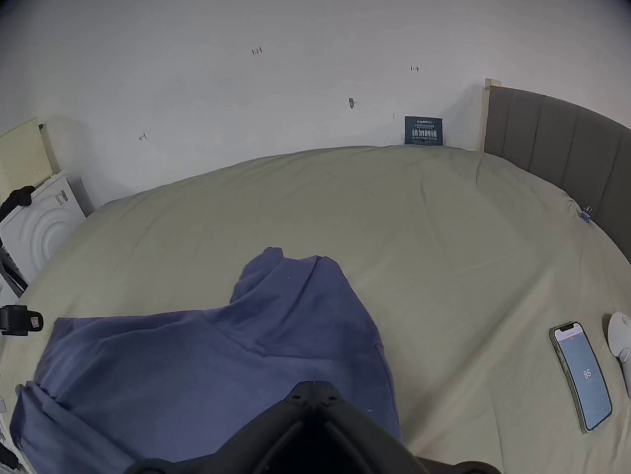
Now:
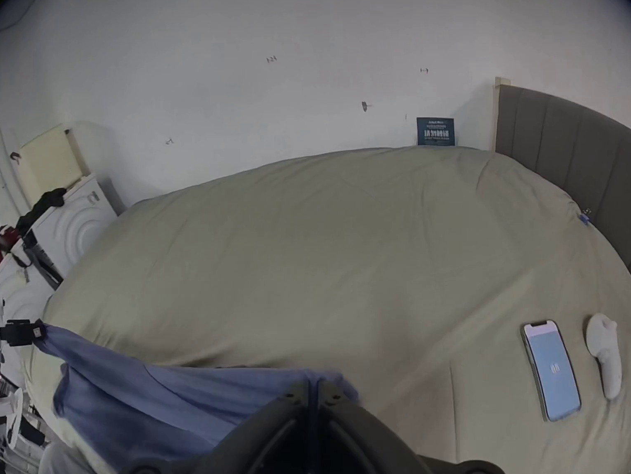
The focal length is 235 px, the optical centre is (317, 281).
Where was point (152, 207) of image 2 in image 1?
[121, 207]
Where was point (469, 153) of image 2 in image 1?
[458, 152]
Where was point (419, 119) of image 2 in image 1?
[407, 118]
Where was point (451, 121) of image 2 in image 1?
[440, 121]
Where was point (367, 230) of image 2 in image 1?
[366, 226]
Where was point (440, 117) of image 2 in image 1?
[428, 117]
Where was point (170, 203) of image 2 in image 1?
[139, 202]
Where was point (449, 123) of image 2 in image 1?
[437, 123]
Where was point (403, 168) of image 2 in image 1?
[394, 164]
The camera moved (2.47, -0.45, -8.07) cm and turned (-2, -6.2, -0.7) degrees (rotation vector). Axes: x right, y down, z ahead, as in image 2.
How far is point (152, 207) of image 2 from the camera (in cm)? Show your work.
In image 1: (121, 207)
Lens distortion: too large to triangulate
Estimated depth ~ 93.3 cm
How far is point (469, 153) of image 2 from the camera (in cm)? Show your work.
In image 1: (458, 152)
Lens distortion: too large to triangulate
Estimated depth ~ 68.8 cm
